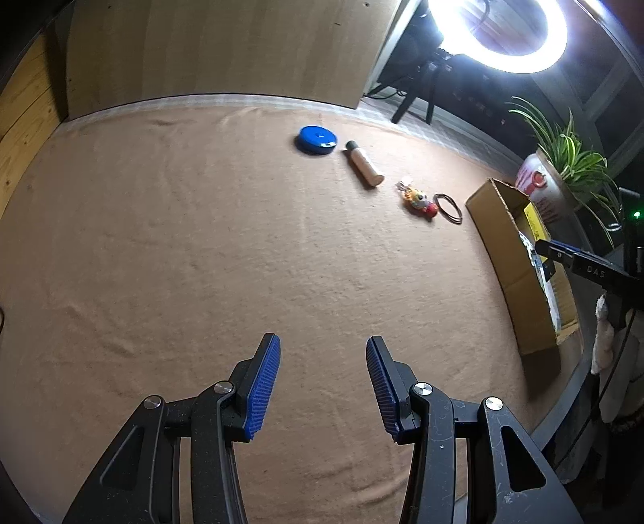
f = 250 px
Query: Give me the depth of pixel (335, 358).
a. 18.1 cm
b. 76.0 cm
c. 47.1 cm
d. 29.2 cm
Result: a.
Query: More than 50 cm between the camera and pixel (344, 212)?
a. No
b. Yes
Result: a.
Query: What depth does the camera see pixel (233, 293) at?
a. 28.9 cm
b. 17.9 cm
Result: b.
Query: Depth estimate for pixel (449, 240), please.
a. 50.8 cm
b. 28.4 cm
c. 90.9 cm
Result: b.
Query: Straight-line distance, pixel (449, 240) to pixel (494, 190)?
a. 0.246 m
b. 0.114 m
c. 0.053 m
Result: b.
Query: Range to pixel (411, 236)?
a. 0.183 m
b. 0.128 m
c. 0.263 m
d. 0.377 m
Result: c.
